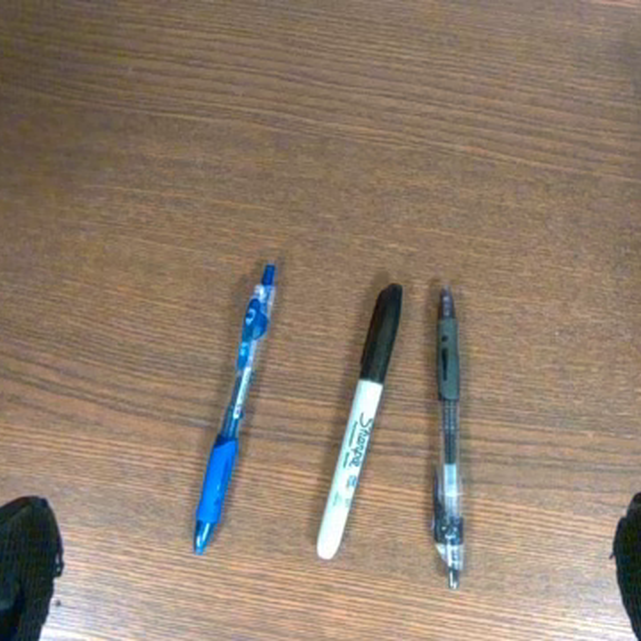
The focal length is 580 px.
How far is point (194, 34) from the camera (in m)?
0.322
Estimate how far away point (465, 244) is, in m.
0.304
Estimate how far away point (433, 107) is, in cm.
31.6
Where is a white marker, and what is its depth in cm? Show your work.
Position in the image: (387, 312)
Opposite edges: (327, 557), (393, 285)
Size in the image = sqrt((393 - 327)^2 + (557 - 285)^2) = 280 px
Real size ≈ 13.5 cm
Depth = focal length * real size / size in the image = 580 * 13.5 / 280 = 28.0 cm
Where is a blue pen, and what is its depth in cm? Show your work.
Position in the image: (225, 453)
Opposite edges: (199, 553), (270, 264)
Size in the image = sqrt((270 - 199)^2 + (553 - 264)^2) = 298 px
Real size ≈ 14.4 cm
Depth = focal length * real size / size in the image = 580 * 14.4 / 298 = 28.0 cm
